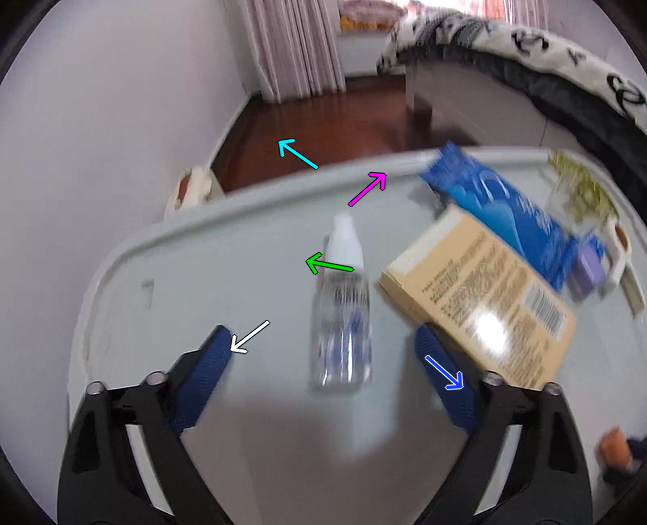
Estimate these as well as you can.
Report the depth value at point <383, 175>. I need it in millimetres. 174 mm
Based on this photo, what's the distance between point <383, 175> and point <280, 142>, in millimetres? 1054 mm
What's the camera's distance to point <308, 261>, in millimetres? 146 mm
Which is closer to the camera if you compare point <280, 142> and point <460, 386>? point <460, 386>
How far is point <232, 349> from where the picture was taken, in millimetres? 120 mm
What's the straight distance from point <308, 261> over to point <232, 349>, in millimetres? 67 mm
